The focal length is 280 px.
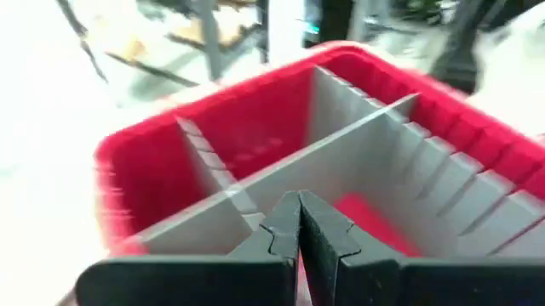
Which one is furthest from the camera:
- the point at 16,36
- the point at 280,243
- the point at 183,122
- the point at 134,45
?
the point at 16,36

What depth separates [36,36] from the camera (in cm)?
267.8

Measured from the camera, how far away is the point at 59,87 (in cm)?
209.7

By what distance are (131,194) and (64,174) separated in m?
1.565

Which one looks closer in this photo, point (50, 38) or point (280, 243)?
point (280, 243)

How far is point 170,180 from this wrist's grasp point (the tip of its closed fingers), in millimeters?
300

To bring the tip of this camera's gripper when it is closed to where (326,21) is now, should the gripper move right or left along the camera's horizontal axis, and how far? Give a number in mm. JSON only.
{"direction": "right", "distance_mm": 411}

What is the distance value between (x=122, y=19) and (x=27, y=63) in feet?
3.853

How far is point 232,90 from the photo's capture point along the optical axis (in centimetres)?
36.2

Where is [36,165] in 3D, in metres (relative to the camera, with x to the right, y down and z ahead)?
(-1.369, 0.055, 1.567)

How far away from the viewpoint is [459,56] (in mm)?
501

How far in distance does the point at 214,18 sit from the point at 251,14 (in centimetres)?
48.7

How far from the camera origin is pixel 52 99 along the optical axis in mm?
2004

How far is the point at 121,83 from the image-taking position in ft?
6.973

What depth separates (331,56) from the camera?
41.2cm

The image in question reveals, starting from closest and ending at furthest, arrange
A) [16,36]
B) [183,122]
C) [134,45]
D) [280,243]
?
[280,243]
[183,122]
[134,45]
[16,36]

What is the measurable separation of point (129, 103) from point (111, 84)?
323 millimetres

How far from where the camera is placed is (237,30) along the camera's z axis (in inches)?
66.11

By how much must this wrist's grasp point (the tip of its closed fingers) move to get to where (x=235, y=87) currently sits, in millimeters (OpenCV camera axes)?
(-61, -109, 254)

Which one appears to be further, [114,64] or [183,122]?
[114,64]

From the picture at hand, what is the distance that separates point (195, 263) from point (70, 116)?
2.319m

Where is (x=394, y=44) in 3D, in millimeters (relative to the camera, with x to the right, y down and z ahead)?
(1061, -983, 2417)

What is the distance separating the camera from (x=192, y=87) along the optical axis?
204.9 cm

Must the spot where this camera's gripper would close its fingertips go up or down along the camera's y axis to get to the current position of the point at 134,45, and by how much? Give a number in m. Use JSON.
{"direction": "up", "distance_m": 0.706}

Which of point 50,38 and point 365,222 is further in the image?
point 50,38

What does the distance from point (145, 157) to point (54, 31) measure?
3.410m

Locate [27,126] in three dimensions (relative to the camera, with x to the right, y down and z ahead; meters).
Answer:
(-1.626, -0.195, 1.798)
